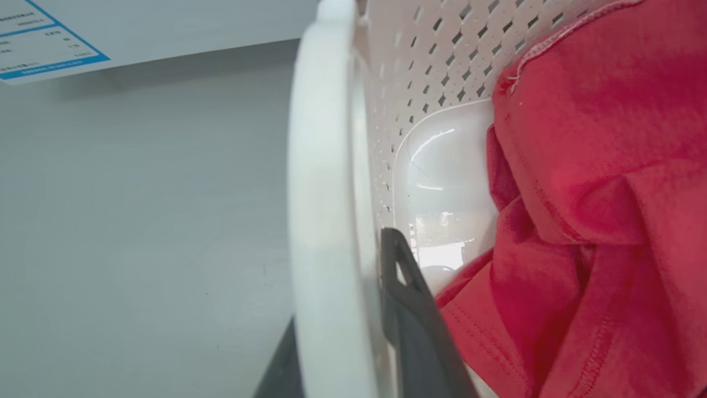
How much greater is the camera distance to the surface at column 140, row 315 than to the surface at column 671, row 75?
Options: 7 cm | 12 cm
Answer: 7 cm
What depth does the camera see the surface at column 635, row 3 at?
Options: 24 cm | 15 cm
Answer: 15 cm
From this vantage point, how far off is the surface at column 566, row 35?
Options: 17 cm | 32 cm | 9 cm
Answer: 17 cm
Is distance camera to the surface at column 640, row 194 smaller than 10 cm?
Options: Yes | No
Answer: No
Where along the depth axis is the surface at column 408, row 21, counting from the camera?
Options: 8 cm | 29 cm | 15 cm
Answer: 15 cm
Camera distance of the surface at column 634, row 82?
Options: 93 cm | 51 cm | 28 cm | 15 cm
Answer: 15 cm
